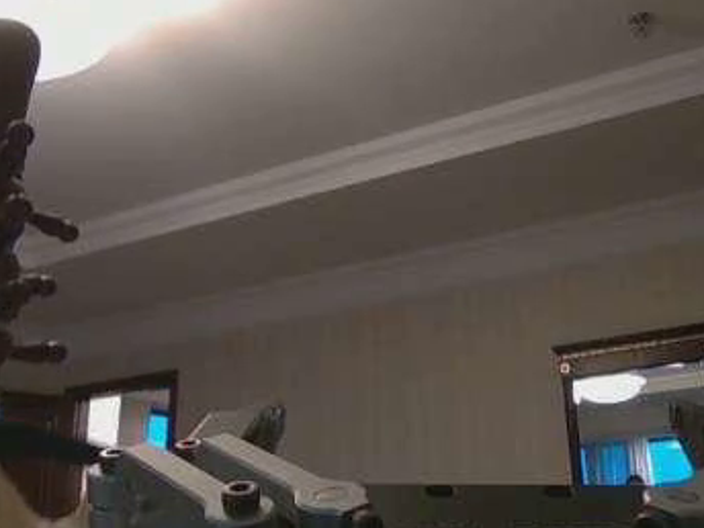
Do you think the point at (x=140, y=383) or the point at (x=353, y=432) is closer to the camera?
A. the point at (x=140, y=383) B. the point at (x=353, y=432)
B
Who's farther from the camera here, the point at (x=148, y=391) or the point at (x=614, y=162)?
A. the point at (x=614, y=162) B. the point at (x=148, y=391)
B
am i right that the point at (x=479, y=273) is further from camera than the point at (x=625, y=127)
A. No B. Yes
B
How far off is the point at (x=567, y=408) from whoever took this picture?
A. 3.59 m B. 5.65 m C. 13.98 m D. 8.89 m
A
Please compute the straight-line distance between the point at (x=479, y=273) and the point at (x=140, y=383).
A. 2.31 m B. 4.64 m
A
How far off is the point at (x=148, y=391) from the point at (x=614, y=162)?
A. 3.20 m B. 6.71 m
A
